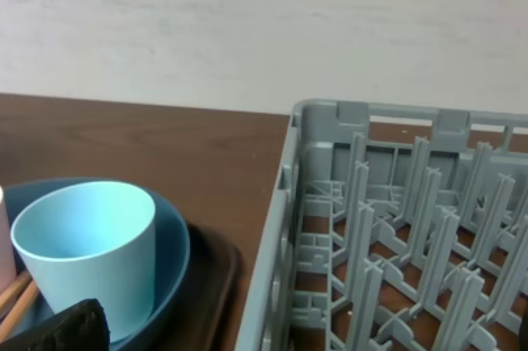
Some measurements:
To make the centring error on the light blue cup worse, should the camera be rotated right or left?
right
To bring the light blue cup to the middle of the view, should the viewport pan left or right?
left
